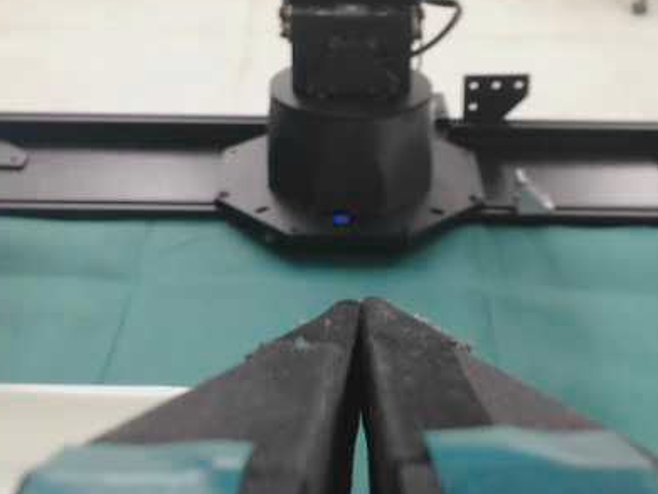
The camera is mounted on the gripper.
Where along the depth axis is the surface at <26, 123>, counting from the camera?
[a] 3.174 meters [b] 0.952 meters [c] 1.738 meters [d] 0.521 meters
[b]
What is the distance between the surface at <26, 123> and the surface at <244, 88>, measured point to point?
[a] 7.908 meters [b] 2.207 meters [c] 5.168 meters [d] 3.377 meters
[b]
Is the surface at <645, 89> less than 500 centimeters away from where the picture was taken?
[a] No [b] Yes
[b]
